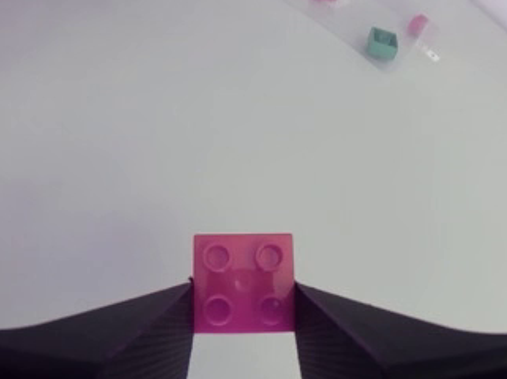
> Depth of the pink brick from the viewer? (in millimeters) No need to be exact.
107 millimeters
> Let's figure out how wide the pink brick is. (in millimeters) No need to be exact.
30 millimeters
